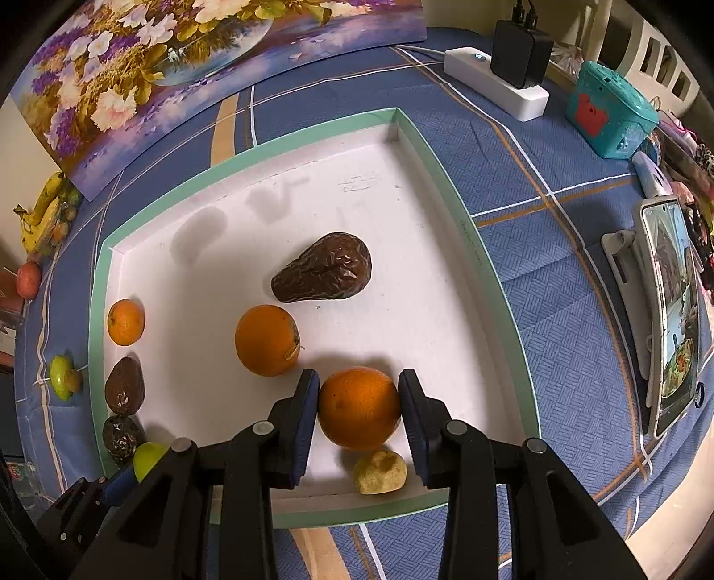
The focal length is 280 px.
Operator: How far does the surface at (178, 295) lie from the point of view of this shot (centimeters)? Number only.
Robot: 16.9
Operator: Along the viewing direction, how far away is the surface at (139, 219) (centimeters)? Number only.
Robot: 17.3
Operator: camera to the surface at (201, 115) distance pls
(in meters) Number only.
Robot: 0.246
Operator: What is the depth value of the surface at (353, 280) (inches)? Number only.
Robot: 5.0
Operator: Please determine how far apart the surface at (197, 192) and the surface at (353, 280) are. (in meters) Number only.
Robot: 0.154
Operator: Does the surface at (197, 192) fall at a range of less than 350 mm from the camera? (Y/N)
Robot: Y
